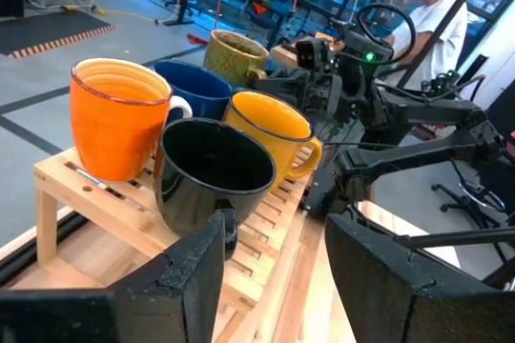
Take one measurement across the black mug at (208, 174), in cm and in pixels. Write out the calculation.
Actual span ≈ 12.1 cm
Edge pixels: (178, 235), (233, 126)
Span in pixels = √((233 - 178)² + (235 - 126)²) = 122 px
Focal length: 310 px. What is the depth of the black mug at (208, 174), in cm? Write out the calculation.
Depth = focal length × actual span / span in pixels = 310 × 12.1 / 122 = 30.7 cm
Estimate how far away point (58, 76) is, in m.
2.44
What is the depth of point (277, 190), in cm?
43.3
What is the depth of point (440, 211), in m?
3.17
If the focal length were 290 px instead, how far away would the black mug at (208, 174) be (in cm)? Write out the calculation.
Depth = focal length × actual span / span in pixels = 290 × 12.1 / 122 = 28.8 cm
